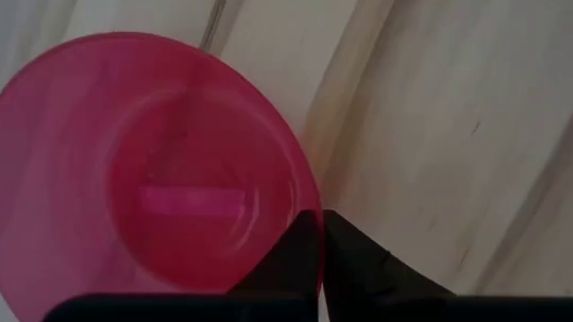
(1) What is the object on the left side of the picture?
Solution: It is a round, pinkish-red bowl or cup seen from above.
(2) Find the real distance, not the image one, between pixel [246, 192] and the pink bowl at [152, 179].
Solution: 37 mm
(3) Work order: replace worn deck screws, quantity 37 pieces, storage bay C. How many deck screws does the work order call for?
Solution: The work order calls for 37 pieces.
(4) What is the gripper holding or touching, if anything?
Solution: The dark gripper at the bottom appears to be at the rim of a round pink container.
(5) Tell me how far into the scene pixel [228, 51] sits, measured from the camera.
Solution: 148 mm
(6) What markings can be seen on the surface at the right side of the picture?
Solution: The pale surface has wood grain, with a small dark mark and darker lines running diagonally.
